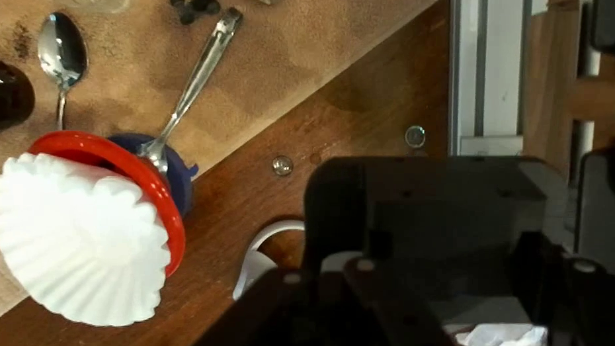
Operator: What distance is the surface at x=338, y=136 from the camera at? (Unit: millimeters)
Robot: Approx. 485 millimeters.
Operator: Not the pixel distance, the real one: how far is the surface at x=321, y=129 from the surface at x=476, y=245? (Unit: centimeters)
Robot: Approx. 34.4 centimeters.
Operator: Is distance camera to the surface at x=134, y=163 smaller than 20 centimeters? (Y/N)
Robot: N.
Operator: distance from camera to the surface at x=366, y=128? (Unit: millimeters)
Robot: Approx. 483 millimeters.
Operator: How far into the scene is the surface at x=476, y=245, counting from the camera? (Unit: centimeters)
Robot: Approx. 14.9 centimeters.
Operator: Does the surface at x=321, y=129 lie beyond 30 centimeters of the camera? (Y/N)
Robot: Y.
